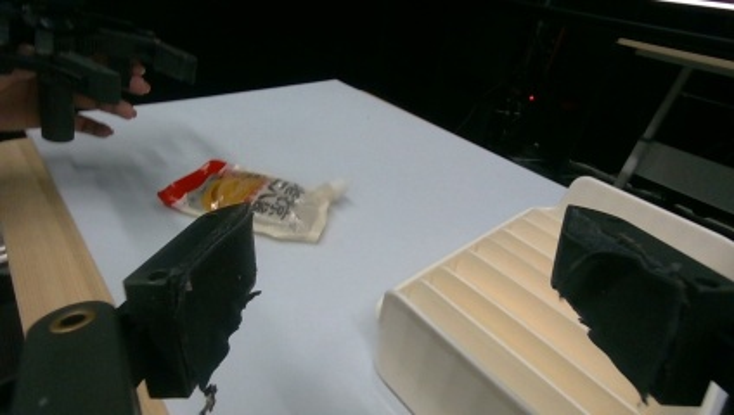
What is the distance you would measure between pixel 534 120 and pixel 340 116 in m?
1.762

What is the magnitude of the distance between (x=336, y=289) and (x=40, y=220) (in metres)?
0.285

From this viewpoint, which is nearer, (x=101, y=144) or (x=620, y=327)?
(x=620, y=327)

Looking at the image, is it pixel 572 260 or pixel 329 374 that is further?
pixel 329 374

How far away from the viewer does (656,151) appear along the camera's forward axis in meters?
1.412

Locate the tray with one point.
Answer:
[501, 320]

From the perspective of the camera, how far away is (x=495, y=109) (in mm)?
1735

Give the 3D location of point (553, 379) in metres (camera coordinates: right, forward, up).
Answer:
(0.098, 0.196, -0.091)

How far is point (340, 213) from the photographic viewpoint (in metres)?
0.388

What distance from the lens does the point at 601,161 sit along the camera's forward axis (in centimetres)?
179.0

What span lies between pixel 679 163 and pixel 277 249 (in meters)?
1.657

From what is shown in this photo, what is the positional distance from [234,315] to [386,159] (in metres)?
0.426

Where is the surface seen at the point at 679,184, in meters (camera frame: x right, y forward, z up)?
(1.198, 1.428, 0.088)

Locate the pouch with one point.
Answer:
[251,197]

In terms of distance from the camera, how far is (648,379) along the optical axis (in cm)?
6.8

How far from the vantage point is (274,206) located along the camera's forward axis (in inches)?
13.81

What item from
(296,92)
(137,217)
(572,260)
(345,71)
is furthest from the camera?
(345,71)

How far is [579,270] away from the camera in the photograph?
0.082 m

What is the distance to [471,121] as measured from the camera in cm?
167.1
